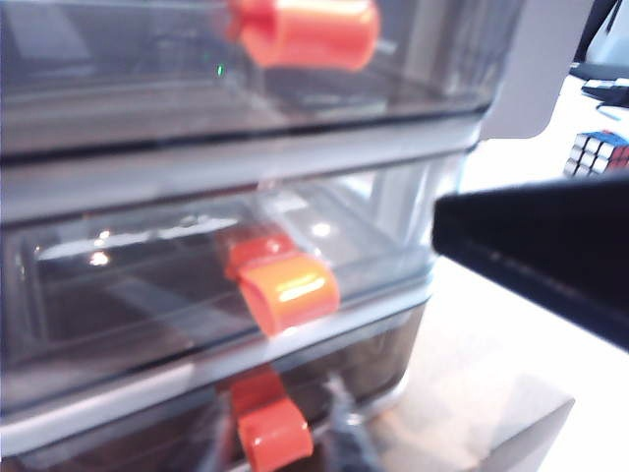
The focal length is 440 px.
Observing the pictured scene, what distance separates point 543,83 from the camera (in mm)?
624

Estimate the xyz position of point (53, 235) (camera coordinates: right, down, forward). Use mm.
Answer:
(-53, 0, 88)

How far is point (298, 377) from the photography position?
13.5 centimetres

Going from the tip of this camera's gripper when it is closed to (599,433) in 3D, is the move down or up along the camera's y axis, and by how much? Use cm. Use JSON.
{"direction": "down", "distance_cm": 8.1}

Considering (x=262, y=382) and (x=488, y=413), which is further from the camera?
(x=488, y=413)

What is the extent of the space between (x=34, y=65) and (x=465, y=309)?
0.659 feet

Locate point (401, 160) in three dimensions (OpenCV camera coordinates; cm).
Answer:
(1.9, -1.9, 10.9)

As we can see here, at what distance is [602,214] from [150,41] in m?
0.080

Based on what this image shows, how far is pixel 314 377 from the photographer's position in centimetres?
13.8

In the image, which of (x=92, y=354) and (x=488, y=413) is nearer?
(x=92, y=354)

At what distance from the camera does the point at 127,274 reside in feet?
0.310

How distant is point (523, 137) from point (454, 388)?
0.591 metres

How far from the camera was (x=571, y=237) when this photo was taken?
74mm

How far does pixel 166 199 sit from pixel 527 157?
715 mm

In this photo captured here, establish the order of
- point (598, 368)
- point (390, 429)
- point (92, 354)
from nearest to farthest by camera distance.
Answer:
1. point (92, 354)
2. point (390, 429)
3. point (598, 368)

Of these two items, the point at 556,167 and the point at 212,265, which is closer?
the point at 212,265

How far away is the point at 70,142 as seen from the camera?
0.080 meters

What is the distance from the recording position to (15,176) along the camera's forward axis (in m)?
0.079

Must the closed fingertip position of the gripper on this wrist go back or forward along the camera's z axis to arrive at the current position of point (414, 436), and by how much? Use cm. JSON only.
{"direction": "forward", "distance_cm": 6.2}

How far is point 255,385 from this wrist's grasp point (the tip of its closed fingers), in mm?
32

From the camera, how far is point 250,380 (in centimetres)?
12.5

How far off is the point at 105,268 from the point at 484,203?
0.259 ft

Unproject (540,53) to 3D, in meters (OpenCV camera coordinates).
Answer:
(0.290, -0.245, 0.598)

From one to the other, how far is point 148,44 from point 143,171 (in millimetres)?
23

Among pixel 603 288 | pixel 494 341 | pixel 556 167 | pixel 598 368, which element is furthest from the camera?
pixel 556 167

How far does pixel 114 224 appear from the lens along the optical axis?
0.092 meters

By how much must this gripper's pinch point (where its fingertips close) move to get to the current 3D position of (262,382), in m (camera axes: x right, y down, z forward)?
(-0.008, 0.003, 0.031)
